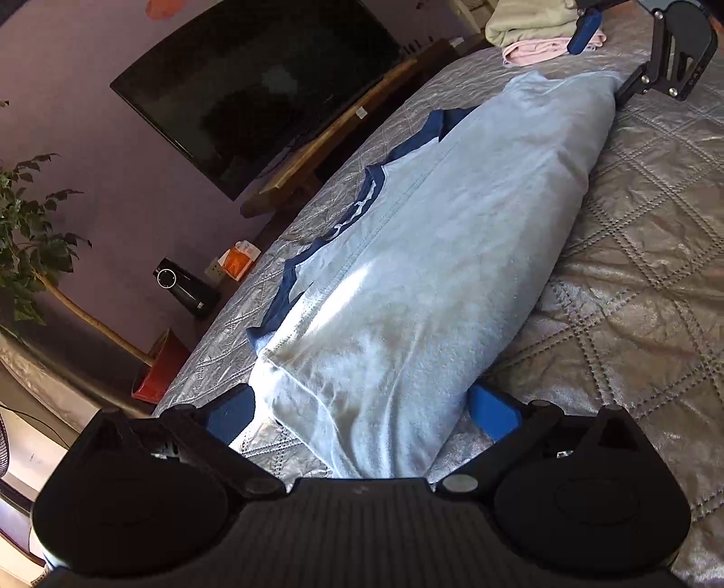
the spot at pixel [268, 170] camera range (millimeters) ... 1119
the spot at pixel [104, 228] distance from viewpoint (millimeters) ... 1011
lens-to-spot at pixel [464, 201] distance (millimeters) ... 218
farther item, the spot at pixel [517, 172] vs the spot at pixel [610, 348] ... spot at pixel [517, 172]
